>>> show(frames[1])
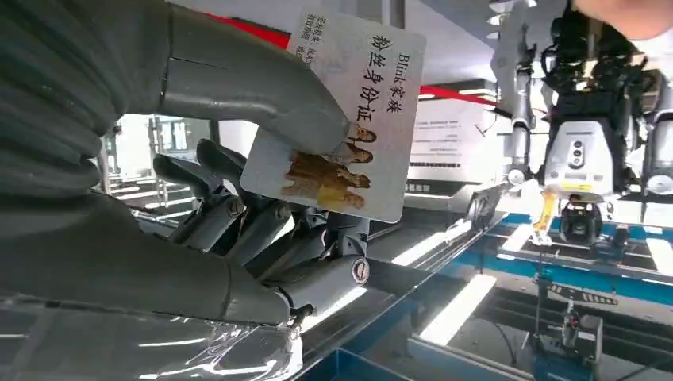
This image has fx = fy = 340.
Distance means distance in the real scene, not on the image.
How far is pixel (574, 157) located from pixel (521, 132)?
0.34 meters
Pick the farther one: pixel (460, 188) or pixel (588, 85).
pixel (460, 188)
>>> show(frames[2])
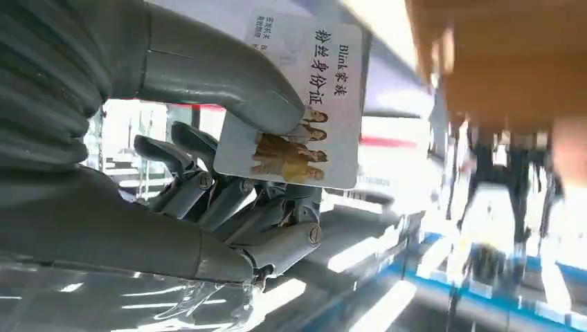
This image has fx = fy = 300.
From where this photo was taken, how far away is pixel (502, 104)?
0.19 meters
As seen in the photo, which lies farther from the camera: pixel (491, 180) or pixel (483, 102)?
pixel (491, 180)
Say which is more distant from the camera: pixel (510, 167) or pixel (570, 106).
pixel (510, 167)
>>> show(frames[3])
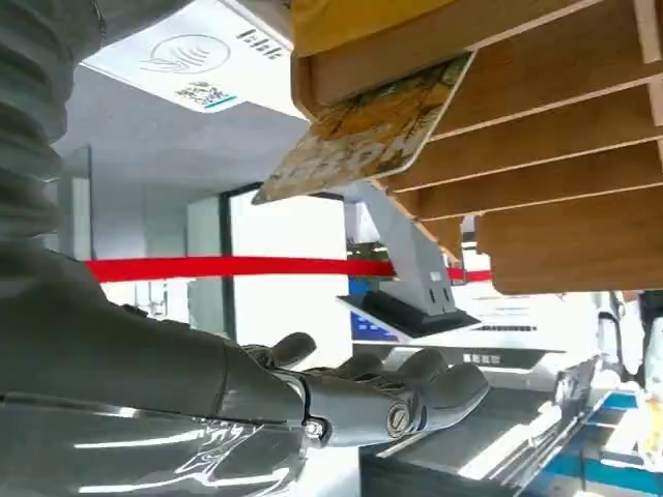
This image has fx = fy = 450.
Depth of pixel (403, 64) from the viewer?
0.14 meters
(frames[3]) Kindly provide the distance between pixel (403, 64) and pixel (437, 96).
0.03 meters
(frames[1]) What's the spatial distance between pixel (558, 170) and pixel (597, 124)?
0.27 meters
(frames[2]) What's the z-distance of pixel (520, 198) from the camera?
1.82 meters
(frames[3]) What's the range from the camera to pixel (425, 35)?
0.13 meters
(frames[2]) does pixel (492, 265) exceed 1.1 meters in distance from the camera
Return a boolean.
true
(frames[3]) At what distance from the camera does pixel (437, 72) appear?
0.13 meters
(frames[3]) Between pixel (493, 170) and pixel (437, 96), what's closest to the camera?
pixel (437, 96)
